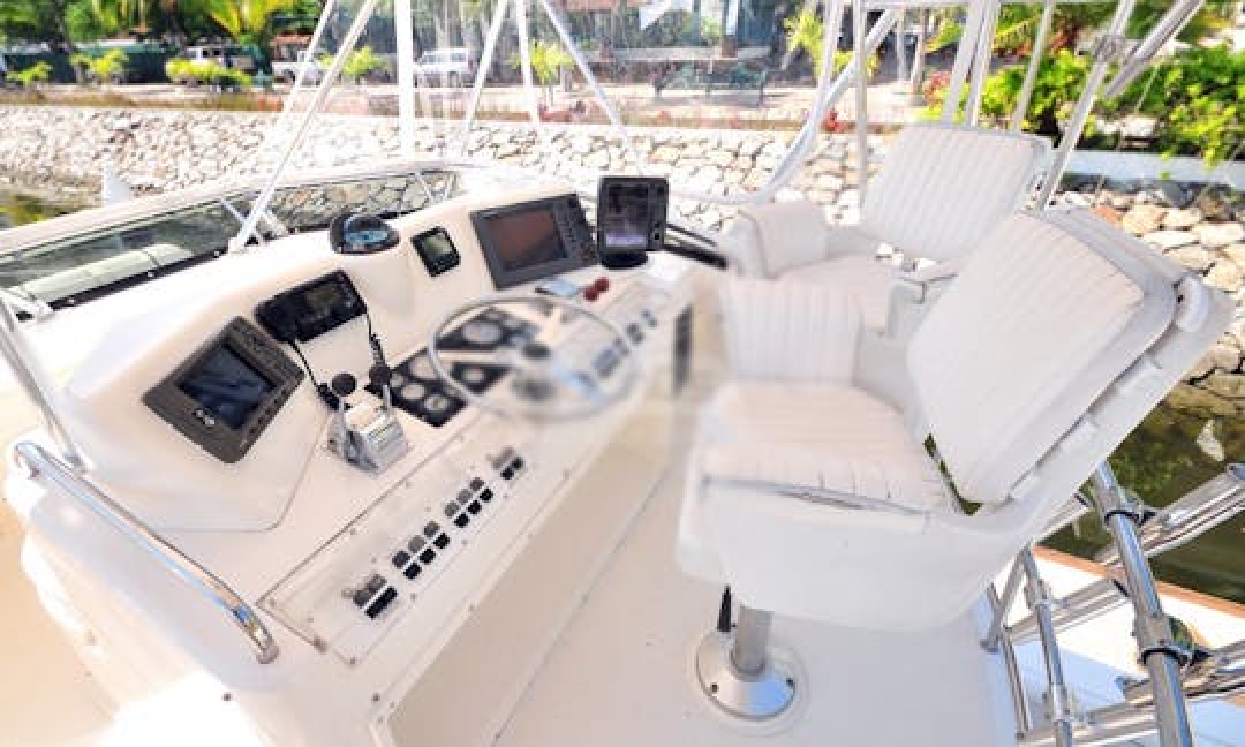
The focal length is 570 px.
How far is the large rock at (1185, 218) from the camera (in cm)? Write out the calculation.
Edges: (1162, 218), (1203, 219)
True span ≈ 29.3 cm
Span in the image = √((1203 - 1162)² + (219 - 218)²) = 41 px
Depth = focal length × true span / span in the image = 570 × 29.3 / 41 = 407.3 cm
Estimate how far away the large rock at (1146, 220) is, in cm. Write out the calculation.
Edges: (1119, 220), (1163, 220)
True span ≈ 32.0 cm
Span in the image = 1163 - 1119 = 44 px
Depth = focal length × true span / span in the image = 570 × 32.0 / 44 = 414.5 cm
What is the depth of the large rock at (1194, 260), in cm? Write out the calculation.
Edges: (1169, 249), (1207, 269)
True span ≈ 31.2 cm
Span in the image = √((1207 - 1169)² + (269 - 249)²) = 43 px
Depth = focal length × true span / span in the image = 570 × 31.2 / 43 = 413.6 cm
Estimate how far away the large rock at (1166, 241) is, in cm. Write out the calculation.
Edges: (1142, 237), (1197, 240)
True span ≈ 39.8 cm
Span in the image = √((1197 - 1142)² + (240 - 237)²) = 55 px
Depth = focal length × true span / span in the image = 570 × 39.8 / 55 = 412.5 cm
